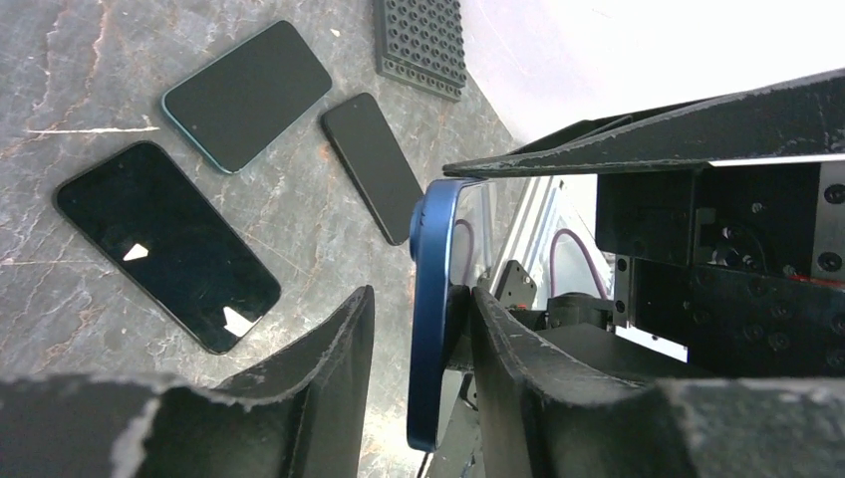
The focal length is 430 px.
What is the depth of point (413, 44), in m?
0.470
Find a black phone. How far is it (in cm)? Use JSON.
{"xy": [356, 126], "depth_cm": 41.4}
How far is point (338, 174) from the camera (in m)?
0.403
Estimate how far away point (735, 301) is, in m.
0.146
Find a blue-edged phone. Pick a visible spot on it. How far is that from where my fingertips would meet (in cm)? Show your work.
Where the fingertips would meet: at (423, 294), depth ≈ 14.9 cm
Blue-edged phone: at (455, 206), depth ≈ 10.3 cm
Forward = object depth - fingertip depth = 10.3 - 14.9 = -4.6 cm
Right of the fingertips ≈ 0.8 cm
Down from the fingertips ≈ -2.7 cm
Distance = √(forward² + right² + down²) = √((-4.6)² + 0.8² + (-2.7)²) = 5.4 cm
